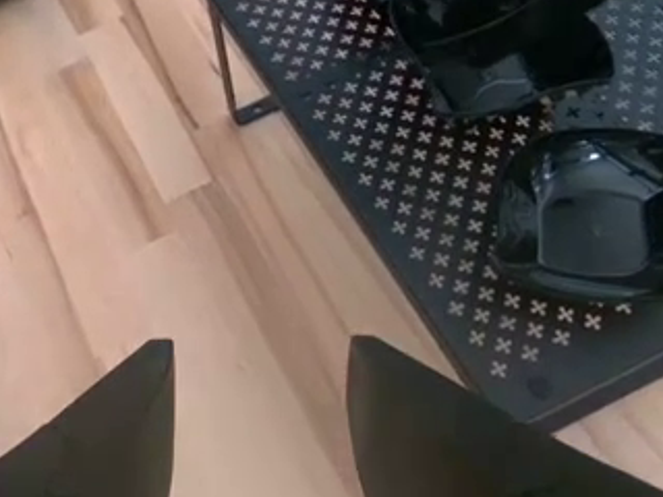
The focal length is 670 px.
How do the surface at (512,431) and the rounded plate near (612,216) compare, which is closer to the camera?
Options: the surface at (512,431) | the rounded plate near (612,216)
the surface at (512,431)
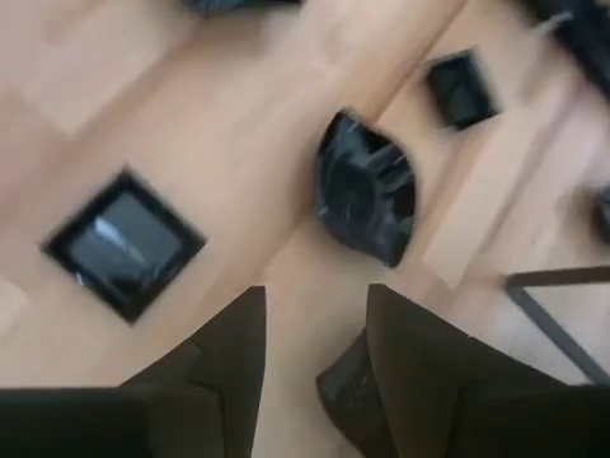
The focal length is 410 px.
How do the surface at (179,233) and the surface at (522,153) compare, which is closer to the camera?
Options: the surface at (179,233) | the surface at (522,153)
the surface at (179,233)
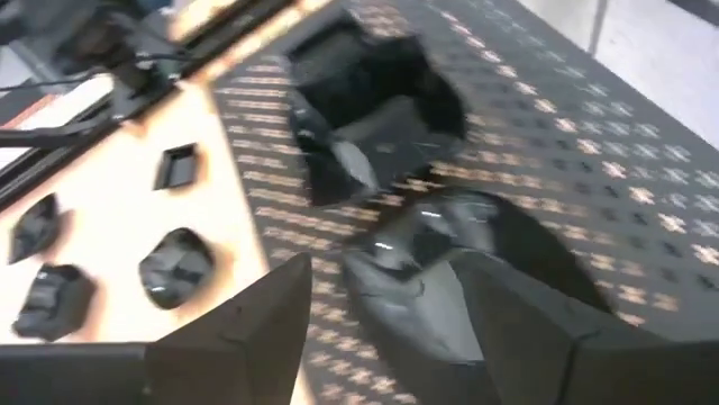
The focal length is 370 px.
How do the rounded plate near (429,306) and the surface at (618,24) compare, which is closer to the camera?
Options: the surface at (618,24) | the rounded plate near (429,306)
the rounded plate near (429,306)
